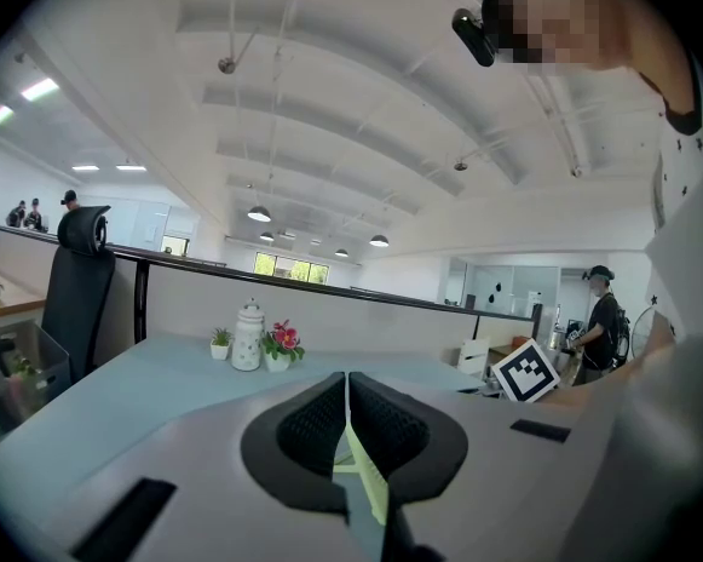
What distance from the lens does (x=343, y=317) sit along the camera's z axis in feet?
2.37

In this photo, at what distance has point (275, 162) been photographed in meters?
3.50

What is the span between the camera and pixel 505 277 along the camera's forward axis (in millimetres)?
4095

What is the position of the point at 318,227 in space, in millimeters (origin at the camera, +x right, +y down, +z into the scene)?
(-1115, -1861, 6075)

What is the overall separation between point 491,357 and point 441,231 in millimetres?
3899

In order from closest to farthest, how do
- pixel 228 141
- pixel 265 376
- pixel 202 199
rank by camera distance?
pixel 265 376
pixel 228 141
pixel 202 199

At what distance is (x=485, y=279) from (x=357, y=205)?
425.7cm

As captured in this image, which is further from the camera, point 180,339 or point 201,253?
point 201,253

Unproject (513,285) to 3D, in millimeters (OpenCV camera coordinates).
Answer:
(4190, 95, 3858)

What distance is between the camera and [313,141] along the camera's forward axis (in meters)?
2.99

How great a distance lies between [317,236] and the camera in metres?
6.11

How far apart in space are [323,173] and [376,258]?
3272mm

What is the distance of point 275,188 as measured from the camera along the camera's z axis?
14.809ft

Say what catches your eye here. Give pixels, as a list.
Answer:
- fan [372,486]

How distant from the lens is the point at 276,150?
3.28 m

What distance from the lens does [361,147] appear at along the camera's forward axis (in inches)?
119.75

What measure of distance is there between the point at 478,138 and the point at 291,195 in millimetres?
4543

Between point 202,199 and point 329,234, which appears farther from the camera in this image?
point 329,234
